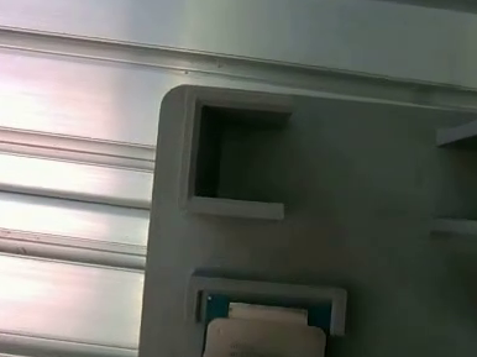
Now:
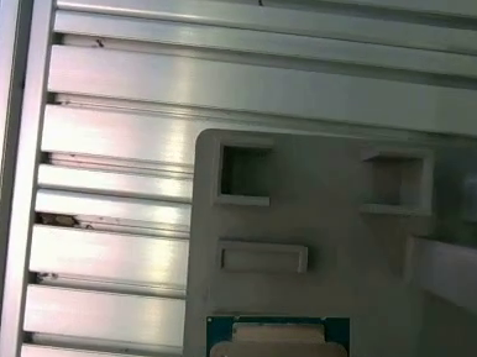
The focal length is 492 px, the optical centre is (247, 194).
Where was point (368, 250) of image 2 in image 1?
[446, 295]
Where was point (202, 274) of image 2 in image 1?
[166, 331]
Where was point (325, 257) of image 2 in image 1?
[374, 306]
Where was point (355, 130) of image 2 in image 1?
[426, 95]
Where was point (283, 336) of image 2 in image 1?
moved
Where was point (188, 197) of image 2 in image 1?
[147, 199]
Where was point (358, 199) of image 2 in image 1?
[432, 210]
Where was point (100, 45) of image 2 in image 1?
out of view
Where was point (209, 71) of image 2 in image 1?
out of view
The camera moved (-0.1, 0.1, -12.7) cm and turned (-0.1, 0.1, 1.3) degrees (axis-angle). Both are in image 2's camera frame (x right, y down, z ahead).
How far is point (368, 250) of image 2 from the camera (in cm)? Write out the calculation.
In image 1: (446, 295)
Lens distortion: small
Without the rotation = (446, 295) rotated by (0.1, -0.1, -1.3) degrees = (447, 290)
Shift in x = 447 - 368 = 79 px
Pixels from centre = 447 - 247 = 200 px
Depth = (focal length * move right - pixels from centre * move ahead) / shift = (492 * (-0.1) - 200 * (-12.7)) / 79 = (-49.2 - (-2540)) / 79 = 2490.8 / 79 = 31.5 cm
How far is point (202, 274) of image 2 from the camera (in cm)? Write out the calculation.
In image 1: (166, 331)
Lens distortion: small
Without the rotation = (166, 331) rotated by (0.1, -0.1, -1.3) degrees = (168, 332)
Shift in y = 332 - 274 = 58 px
Pixels from centre = 332 - 194 = 138 px
Depth = (focal length * move down - pixels from centre * move ahead) / shift = (492 * 0.1 - 138 * (-12.7)) / 58 = (49.2 - (-1752.6)) / 58 = 1801.8 / 58 = 31.1 cm
